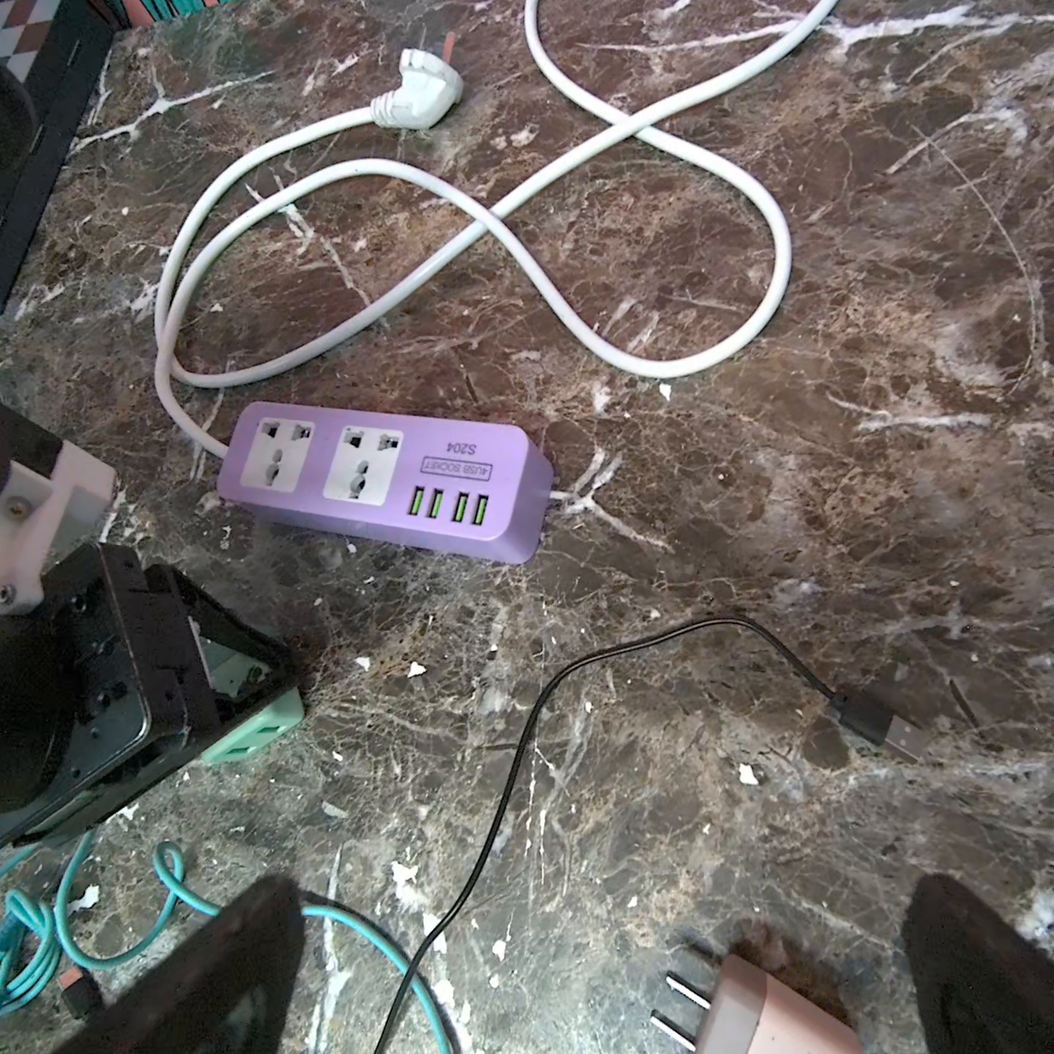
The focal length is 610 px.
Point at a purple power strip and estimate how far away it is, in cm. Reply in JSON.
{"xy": [435, 484], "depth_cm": 26.1}
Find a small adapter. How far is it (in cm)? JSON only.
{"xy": [766, 1041], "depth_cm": 18.4}
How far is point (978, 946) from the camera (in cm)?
7.8
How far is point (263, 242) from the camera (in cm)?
37.7
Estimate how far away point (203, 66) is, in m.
0.44
